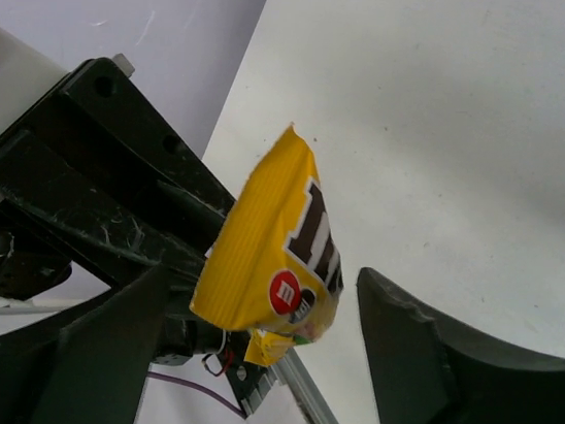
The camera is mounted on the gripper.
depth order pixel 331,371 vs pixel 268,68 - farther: Pixel 268,68.
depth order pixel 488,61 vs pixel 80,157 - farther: Pixel 488,61.
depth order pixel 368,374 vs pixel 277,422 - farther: Pixel 277,422.
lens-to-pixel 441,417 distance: 73 mm.
